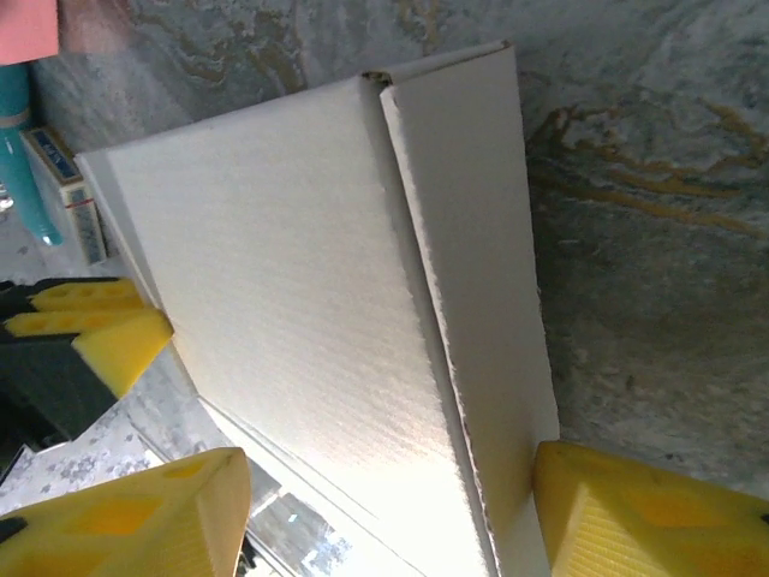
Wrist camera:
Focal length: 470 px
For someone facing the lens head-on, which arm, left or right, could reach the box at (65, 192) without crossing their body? right
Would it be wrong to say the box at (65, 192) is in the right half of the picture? yes
